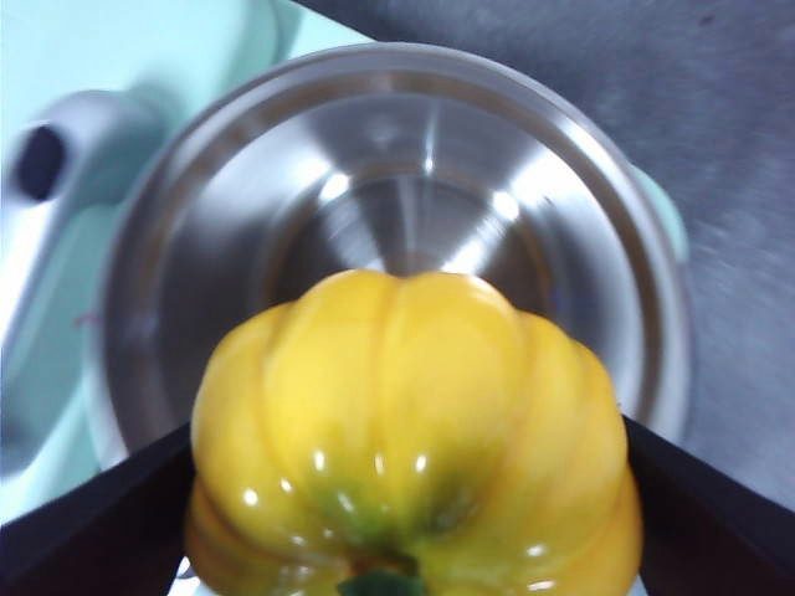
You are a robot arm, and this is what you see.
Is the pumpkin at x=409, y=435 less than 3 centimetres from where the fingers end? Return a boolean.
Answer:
false
